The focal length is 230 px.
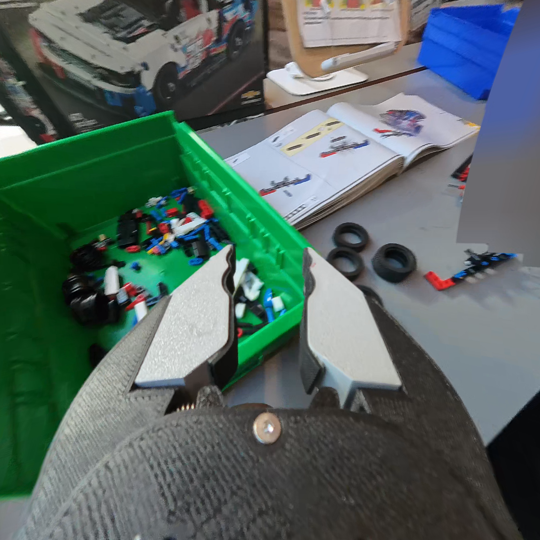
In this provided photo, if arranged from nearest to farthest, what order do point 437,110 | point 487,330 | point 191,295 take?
point 191,295 → point 487,330 → point 437,110

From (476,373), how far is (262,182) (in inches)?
13.12

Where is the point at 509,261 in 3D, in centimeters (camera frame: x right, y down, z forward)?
(29.7, -1.0, 28.1)

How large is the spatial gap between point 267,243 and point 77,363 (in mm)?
197

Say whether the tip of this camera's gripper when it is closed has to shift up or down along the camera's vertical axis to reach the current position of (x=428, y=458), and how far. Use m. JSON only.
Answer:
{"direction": "down", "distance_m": 0.054}

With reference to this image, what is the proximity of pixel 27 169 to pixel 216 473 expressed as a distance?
345 mm

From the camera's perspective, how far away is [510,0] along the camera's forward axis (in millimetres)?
690

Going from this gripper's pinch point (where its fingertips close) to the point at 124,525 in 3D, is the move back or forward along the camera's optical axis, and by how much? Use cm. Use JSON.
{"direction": "back", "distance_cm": 11.4}

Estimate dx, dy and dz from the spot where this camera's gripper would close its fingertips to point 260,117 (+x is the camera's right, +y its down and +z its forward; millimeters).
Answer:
(-19, -308, 328)

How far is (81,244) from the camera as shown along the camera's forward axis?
293mm

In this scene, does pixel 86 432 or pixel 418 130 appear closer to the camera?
pixel 86 432

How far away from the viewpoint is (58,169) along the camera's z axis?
253 mm

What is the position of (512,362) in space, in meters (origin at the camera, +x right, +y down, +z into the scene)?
(0.233, 0.089, 0.217)

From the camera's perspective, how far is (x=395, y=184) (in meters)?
0.363

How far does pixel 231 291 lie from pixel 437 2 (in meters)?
3.889

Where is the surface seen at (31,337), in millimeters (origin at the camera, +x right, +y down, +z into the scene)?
(-177, 50, 168)

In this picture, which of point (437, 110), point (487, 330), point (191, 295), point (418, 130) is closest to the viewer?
point (191, 295)

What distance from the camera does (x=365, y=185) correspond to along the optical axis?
33.1 centimetres

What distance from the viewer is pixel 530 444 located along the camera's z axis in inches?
9.26

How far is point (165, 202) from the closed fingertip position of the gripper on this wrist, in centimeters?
24.8

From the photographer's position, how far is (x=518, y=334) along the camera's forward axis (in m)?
0.232

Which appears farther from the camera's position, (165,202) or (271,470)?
(165,202)

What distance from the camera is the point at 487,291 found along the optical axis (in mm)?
259

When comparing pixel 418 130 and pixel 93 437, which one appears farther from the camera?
pixel 418 130

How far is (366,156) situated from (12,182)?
17.00 inches

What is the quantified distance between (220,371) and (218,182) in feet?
0.720

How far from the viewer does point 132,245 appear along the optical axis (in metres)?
0.289
